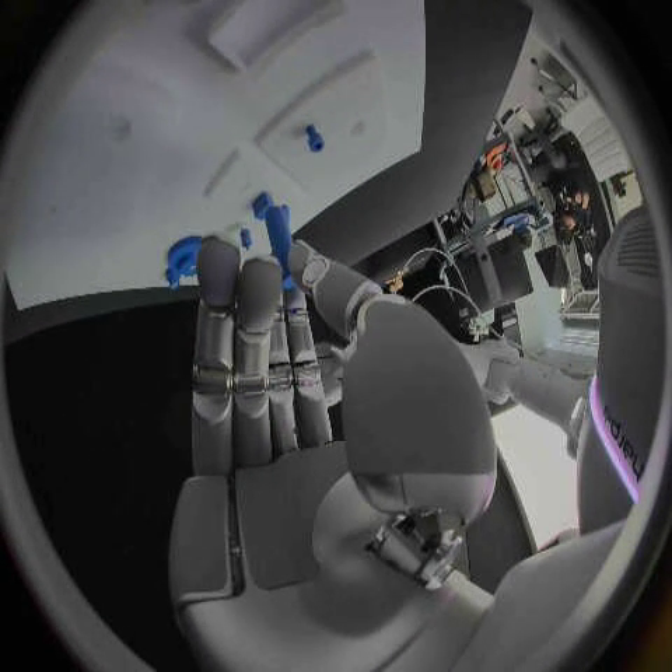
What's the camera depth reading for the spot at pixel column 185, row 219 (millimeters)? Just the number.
149
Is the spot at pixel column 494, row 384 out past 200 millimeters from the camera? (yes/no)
yes
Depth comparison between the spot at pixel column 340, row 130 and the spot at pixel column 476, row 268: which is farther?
spot at pixel column 476, row 268
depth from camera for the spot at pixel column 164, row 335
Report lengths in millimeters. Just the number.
255
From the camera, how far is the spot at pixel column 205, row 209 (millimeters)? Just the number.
155
